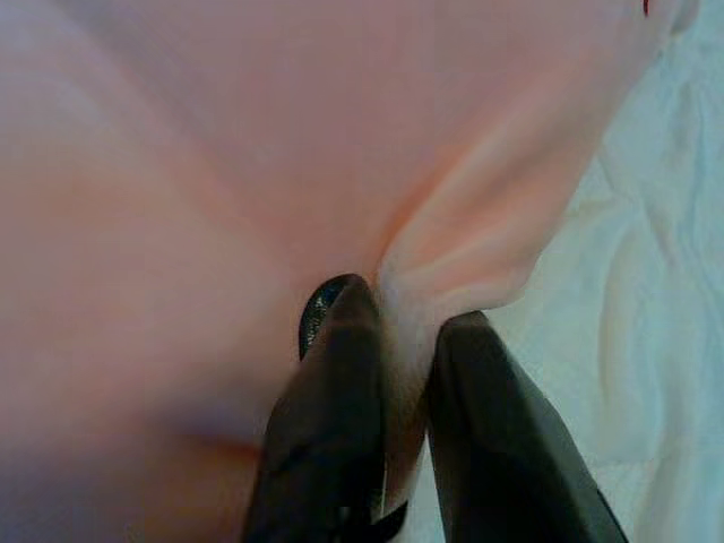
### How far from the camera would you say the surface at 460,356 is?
The camera is 6.9 cm from the surface at 460,356.

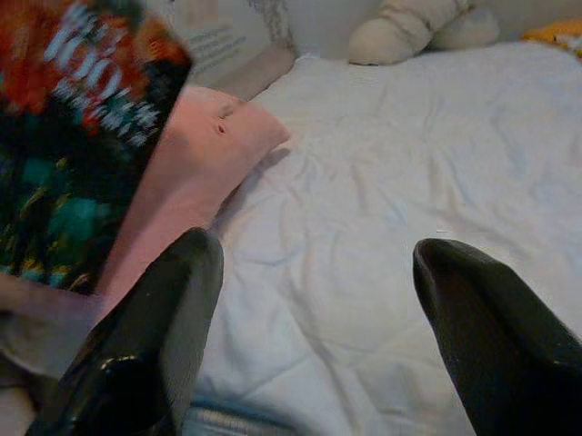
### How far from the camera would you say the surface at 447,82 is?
The camera is 82.6 cm from the surface at 447,82.

